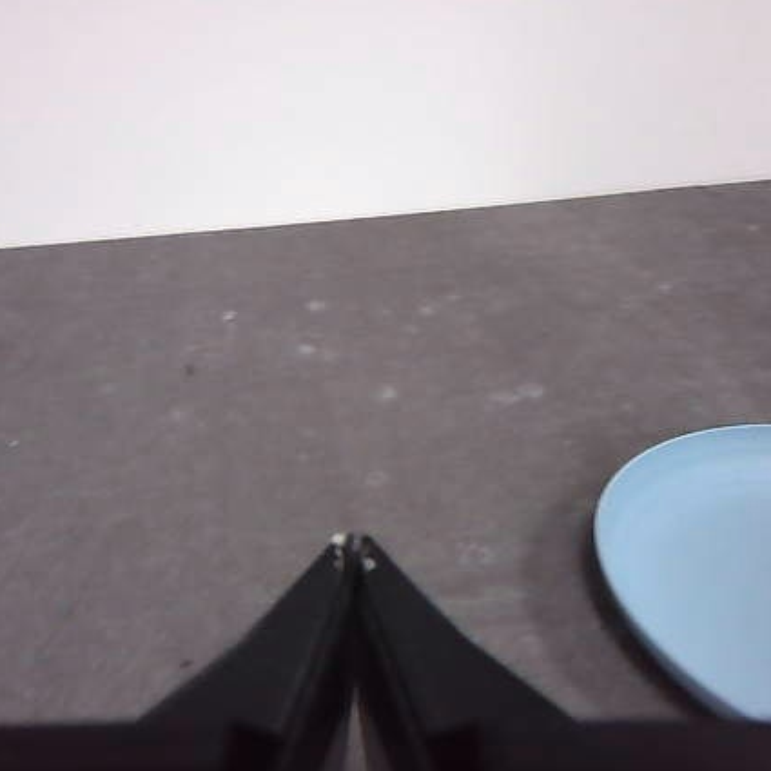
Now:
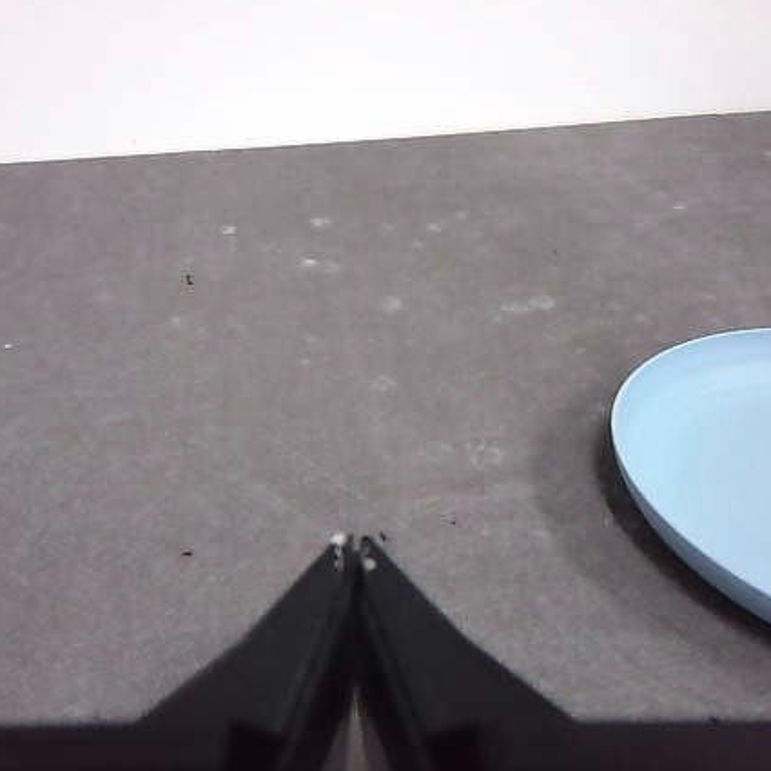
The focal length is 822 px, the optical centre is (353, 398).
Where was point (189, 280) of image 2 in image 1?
[190, 370]
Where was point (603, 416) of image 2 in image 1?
[589, 513]
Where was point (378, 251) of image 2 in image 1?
[373, 336]
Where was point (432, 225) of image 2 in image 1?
[425, 309]
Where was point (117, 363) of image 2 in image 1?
[120, 460]
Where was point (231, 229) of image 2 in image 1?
[230, 315]
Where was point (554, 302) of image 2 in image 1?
[542, 390]
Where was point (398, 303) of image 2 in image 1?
[392, 393]
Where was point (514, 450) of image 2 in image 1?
[503, 550]
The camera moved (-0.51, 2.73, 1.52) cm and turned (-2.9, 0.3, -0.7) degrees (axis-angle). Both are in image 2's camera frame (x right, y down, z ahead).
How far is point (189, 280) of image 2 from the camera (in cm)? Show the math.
In image 1: (190, 370)
Lens distortion: small
With the camera's turn undone = (190, 370) rotated by (2.9, -0.3, 0.7) degrees = (186, 326)
Parallax in y = 326 − 280 = 46 px
Pixels from centre = 326 − 398 = -72 px
Depth = (focal length × move down − pixels from centre × move ahead) / parallax = (822 × 2.73 − (-72) × 1.52) / 46 = (2244.06 − (-109.44)) / 46 = 2353.5 / 46 = 51.2 cm
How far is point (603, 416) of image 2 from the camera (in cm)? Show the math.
In image 1: (589, 513)
Lens distortion: small
With the camera's turn undone = (589, 513) rotated by (2.9, -0.3, 0.7) degrees = (582, 474)
Parallax in y = 474 − 416 = 58 px
Pixels from centre = 474 − 398 = 76 px
Depth = (focal length × move down − pixels from centre × move ahead) / parallax = (822 × 2.73 − 76 × 1.52) / 58 = (2244.06 − 115.52) / 58 = 2128.54 / 58 = 36.7 cm
